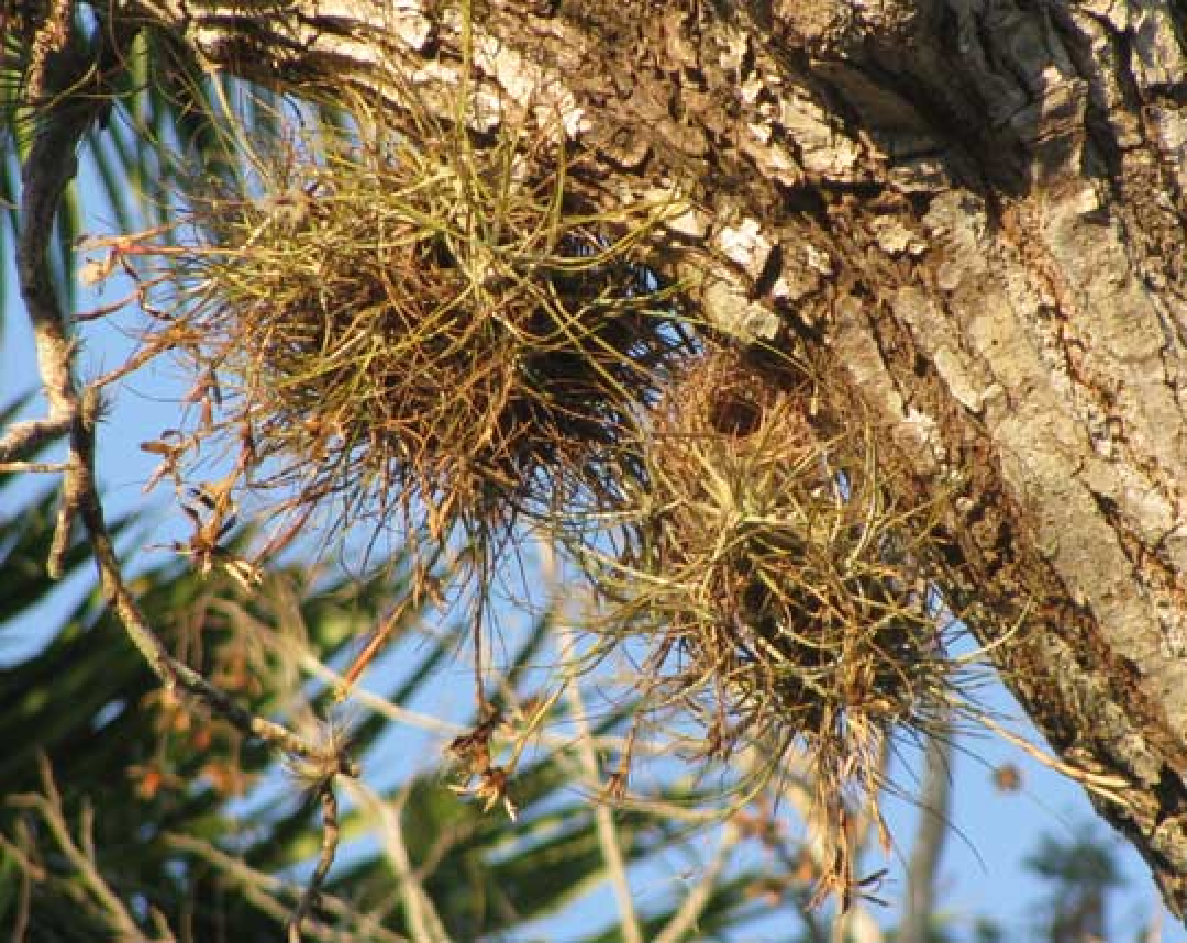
The clump of grass-like leaves seen at 779,583 — how wide is it in reality, in centimeters? A rough figure will do. 13 cm.
How long does the thin twig seen at 1065,768 measure from end to end, in centimeters? A rough figure will do. 6 cm.
How far into the scene is the clump of grass-like leaves seen at 779,583, counting from the camera, in centimeters? A rough figure will do. 109 cm.
distance from camera to the thin twig seen at 1065,768, in centimeters? A rough figure will do. 101 cm.
Tell me how long the clump of grass-like leaves seen at 779,583 is, end to end. Measure in centimeters. A rough figure will do. 22 cm.
